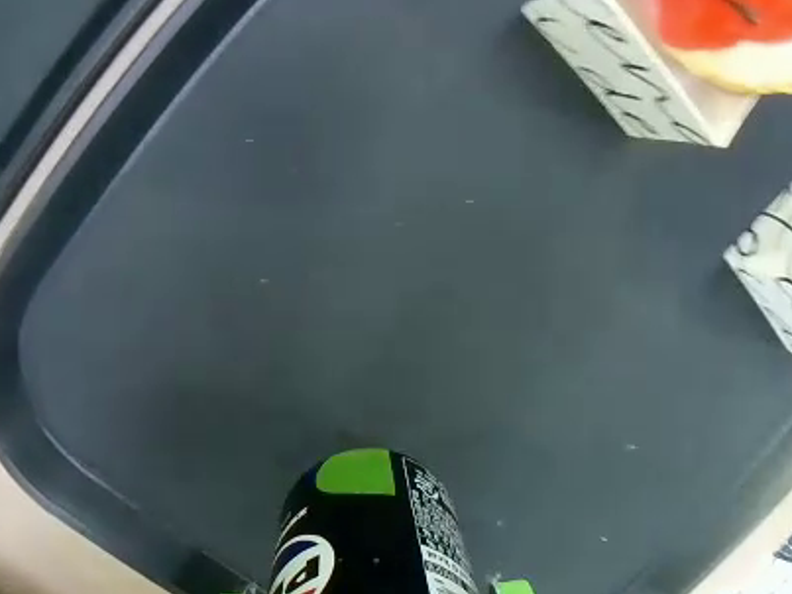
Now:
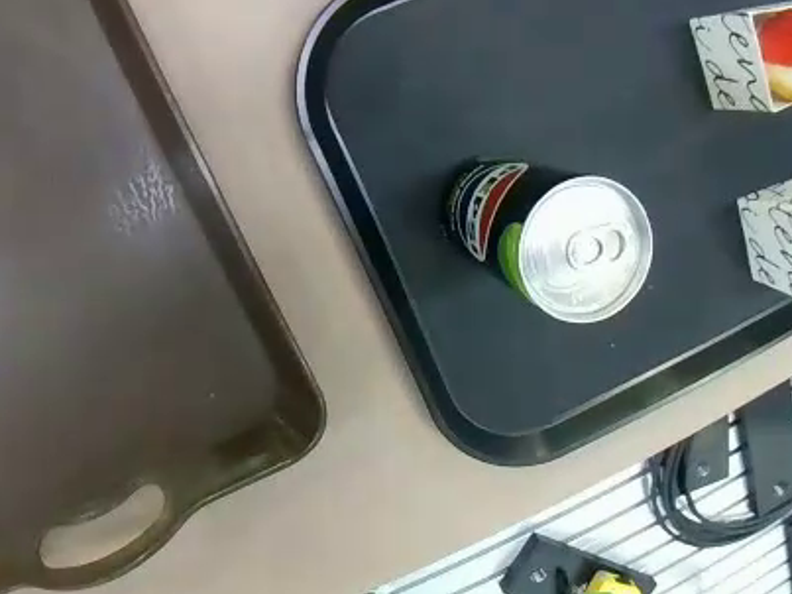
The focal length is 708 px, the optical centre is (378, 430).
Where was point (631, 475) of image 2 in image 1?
hidden
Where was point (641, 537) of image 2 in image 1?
[762, 580]
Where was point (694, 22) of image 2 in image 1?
[530, 11]
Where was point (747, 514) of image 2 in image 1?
out of view
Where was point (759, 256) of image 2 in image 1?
[786, 332]
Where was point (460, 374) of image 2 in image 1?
out of view
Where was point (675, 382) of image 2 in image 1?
[711, 538]
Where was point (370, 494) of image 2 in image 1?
out of view
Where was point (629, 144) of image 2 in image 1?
[508, 272]
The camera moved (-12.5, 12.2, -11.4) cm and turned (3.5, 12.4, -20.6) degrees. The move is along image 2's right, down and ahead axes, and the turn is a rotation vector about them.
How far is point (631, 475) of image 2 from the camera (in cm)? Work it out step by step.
Match in image 1: hidden, so can't triangulate
Depth ≈ 61.0 cm
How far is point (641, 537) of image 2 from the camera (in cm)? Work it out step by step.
Match in image 1: (762, 580)
Lens distortion: too large to triangulate
Depth ≈ 63.7 cm
